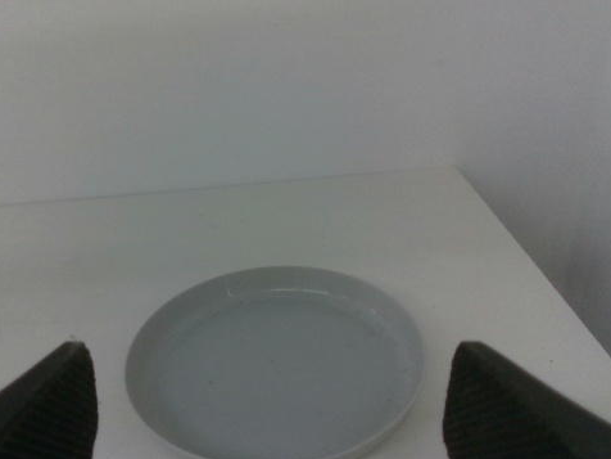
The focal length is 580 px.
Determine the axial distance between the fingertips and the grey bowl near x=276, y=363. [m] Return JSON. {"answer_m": 0.223}
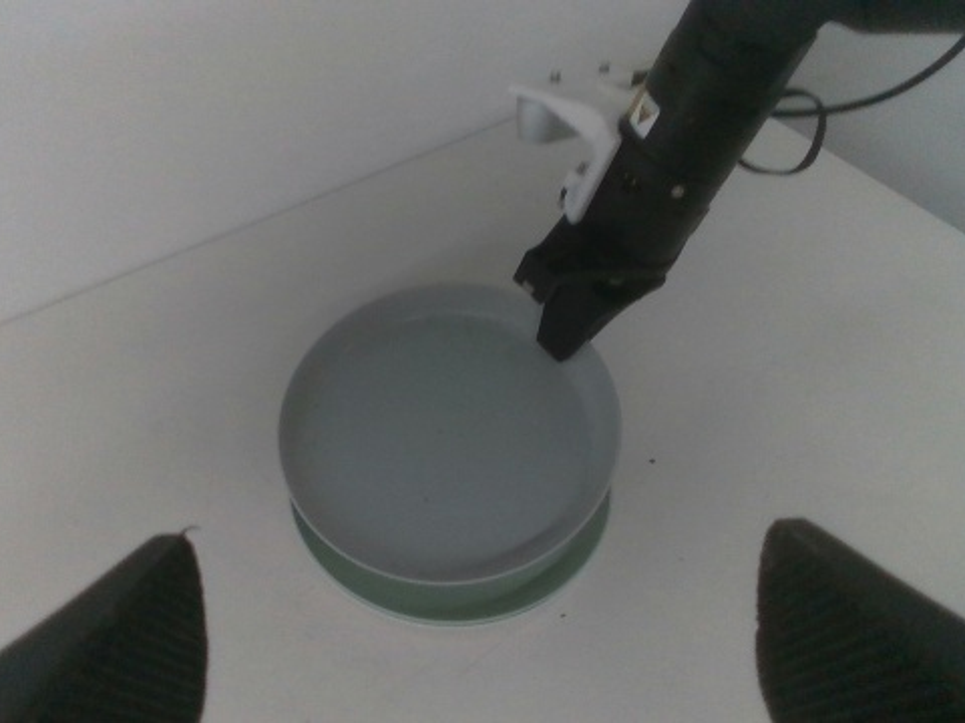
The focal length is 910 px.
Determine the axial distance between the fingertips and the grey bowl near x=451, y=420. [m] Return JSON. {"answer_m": 0.372}
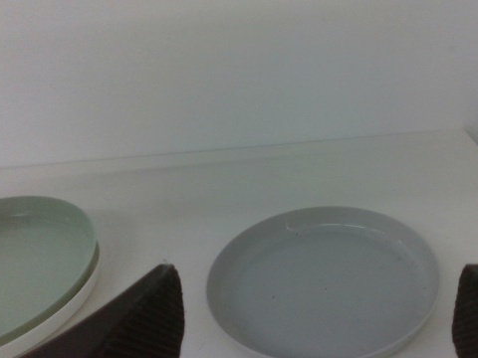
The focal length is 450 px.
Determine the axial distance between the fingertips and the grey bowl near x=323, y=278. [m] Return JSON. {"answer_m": 0.224}
